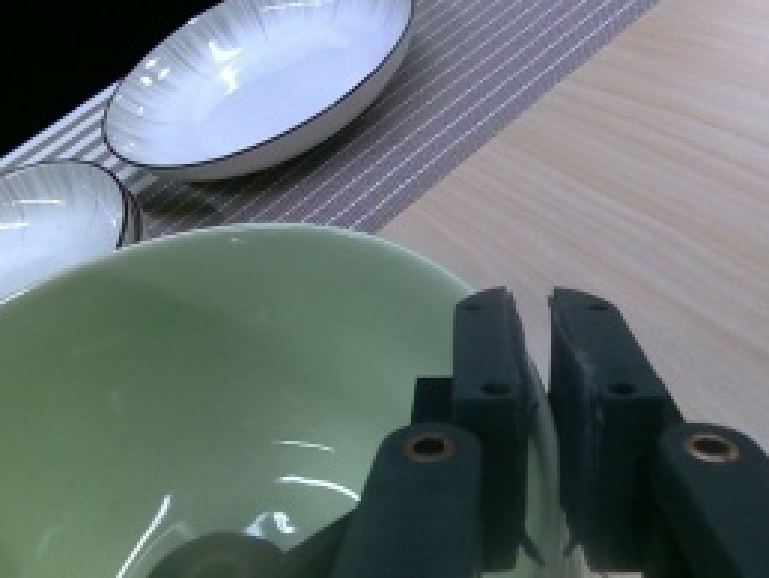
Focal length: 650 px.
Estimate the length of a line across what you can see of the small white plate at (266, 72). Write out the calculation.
Actual span ≈ 17.5 cm
Edges: (114, 151), (412, 2)
Span in pixels = √((412 − 114)² + (151 − 2)²) = 333 px
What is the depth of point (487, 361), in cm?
8.5
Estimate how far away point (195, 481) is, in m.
0.182
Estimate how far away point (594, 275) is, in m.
0.233
